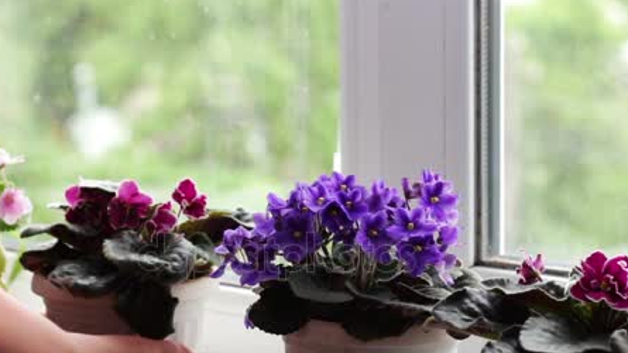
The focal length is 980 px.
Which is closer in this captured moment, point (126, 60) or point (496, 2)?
point (496, 2)

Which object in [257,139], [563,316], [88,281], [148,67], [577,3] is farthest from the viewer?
[148,67]

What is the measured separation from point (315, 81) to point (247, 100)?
1.00ft

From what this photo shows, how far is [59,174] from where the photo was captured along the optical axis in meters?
2.28

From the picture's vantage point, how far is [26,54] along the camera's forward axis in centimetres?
238

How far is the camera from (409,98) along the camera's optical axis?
1220 mm

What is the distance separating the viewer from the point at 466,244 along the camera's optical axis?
1224mm

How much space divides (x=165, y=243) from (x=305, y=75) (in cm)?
48

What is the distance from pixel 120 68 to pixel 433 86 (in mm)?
1308

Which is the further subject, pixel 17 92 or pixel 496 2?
pixel 17 92

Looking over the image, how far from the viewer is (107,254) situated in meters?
1.04

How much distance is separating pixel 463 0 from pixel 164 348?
20.9 inches

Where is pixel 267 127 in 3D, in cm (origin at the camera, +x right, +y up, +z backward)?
(-9, 9, -182)

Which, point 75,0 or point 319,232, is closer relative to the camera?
point 319,232

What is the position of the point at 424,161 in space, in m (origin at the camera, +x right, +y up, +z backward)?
(0.14, 0.02, -1.23)

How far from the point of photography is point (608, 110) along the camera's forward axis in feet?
4.62

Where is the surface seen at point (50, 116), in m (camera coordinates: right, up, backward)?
(-0.64, 0.15, -2.36)

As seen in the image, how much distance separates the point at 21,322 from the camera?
0.82m

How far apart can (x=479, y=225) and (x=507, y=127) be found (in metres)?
0.14

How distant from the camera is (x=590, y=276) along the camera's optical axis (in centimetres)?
84

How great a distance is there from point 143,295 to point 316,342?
224mm

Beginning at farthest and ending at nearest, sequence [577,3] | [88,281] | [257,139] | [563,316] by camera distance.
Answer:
[257,139] > [577,3] > [88,281] > [563,316]

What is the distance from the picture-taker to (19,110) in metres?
2.40
